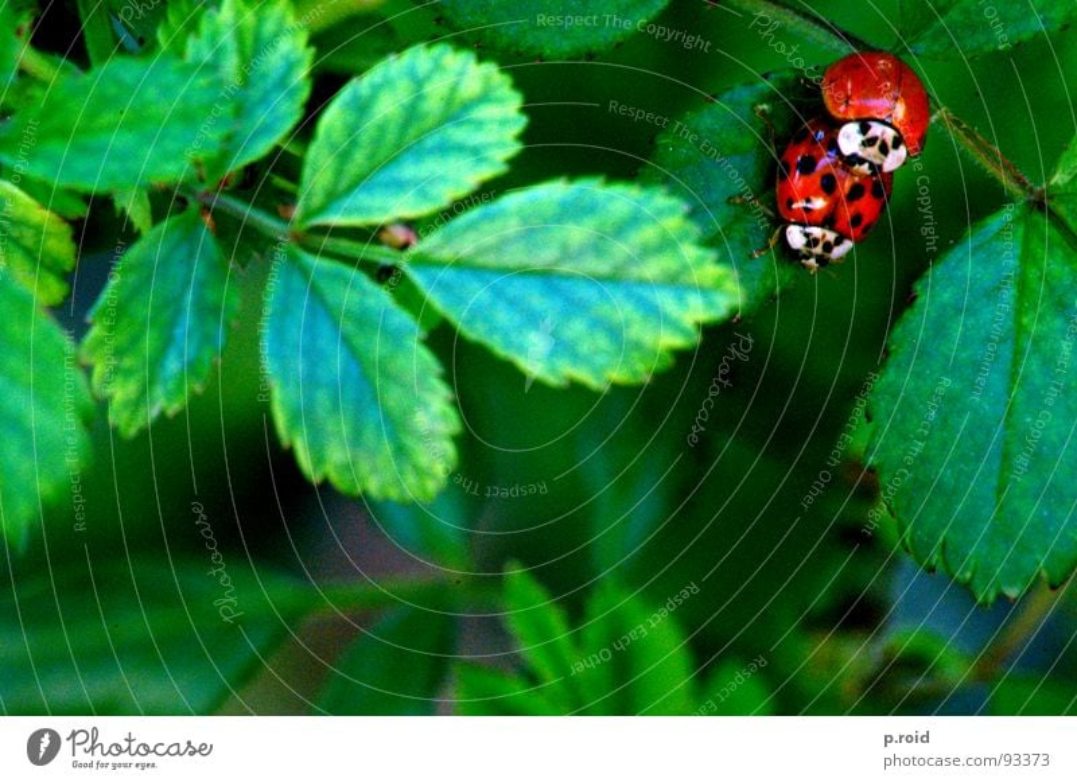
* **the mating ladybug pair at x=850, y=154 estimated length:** 1.1 centimetres
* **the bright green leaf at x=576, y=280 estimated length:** 1.6 centimetres
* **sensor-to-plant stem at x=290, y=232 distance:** 7.1 centimetres
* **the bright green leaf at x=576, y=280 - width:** 1.0 centimetres
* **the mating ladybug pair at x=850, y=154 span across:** 0.5 centimetres
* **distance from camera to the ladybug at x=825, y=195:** 7.2 centimetres
